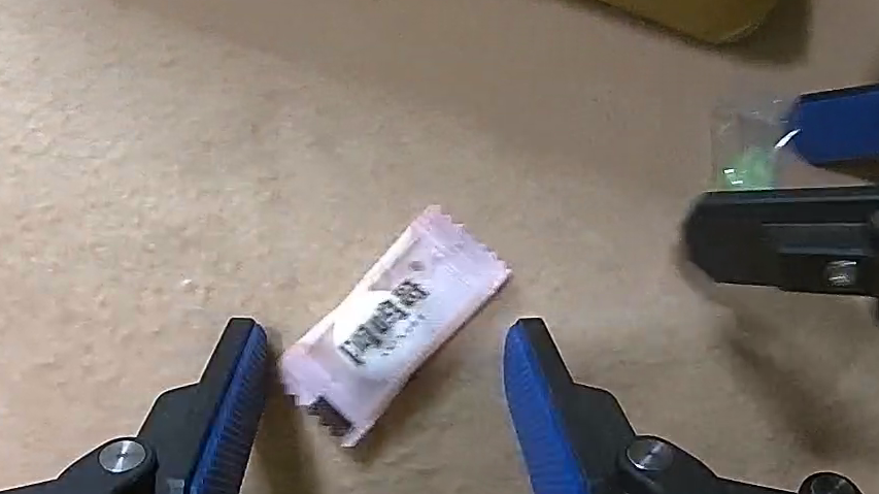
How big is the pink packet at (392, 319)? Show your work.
Physical size ≈ 4.9 cm
Opposite edges: (307, 412), (472, 234)
Size in pixels = √((472 - 307)² + (412 - 234)²) = 243 px
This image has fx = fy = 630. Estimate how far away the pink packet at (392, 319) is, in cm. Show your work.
Depth = focal length · physical size / size in pixels = 630 · 4.9 / 243 = 12.7 cm
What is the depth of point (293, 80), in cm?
14.1
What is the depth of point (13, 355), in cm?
11.5
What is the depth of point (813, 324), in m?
0.125
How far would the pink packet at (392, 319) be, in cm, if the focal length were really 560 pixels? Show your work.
Depth = focal length · physical size / size in pixels = 560 · 4.9 / 243 = 11.3 cm
